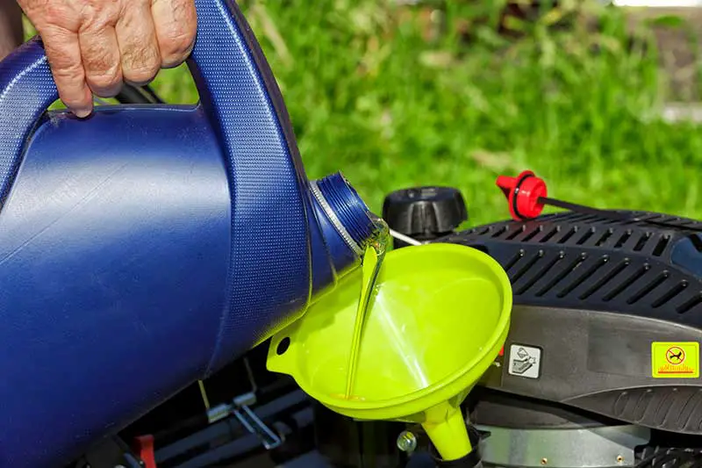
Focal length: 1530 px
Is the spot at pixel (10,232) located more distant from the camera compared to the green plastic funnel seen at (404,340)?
No.
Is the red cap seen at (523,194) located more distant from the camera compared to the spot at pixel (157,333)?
Yes.
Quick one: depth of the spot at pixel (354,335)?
About 33.6 in.
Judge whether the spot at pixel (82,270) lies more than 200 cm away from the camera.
No.
